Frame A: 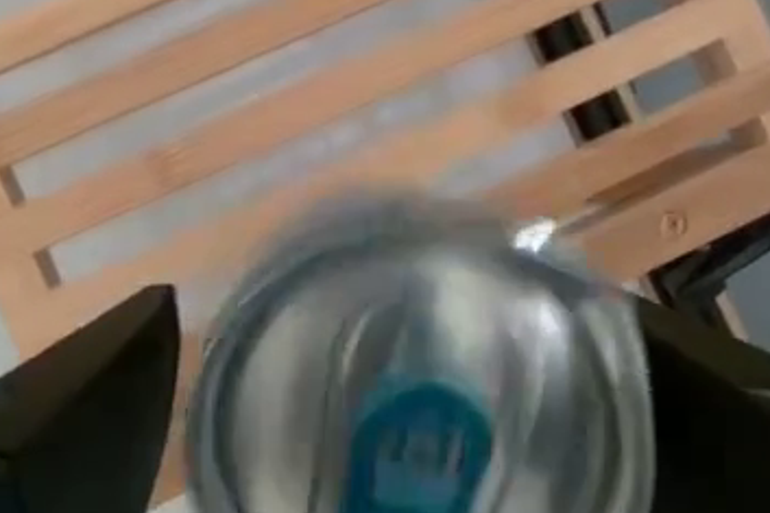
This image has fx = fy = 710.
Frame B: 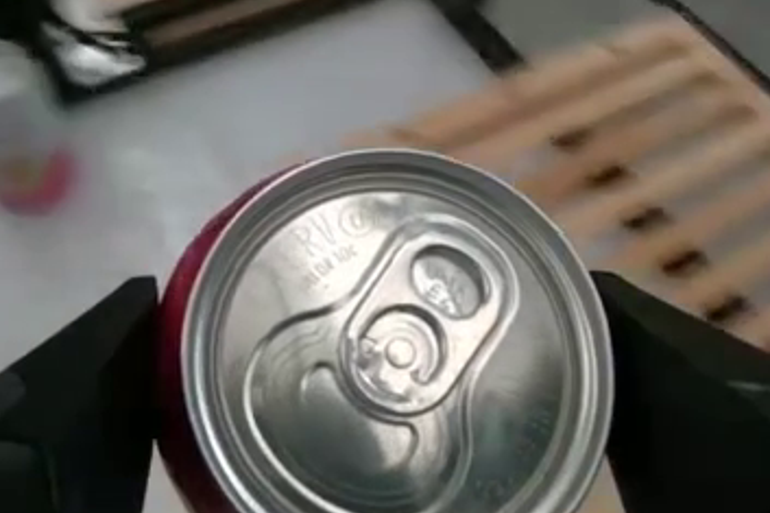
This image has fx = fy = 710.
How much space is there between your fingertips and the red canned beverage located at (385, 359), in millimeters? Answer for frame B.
19 millimetres
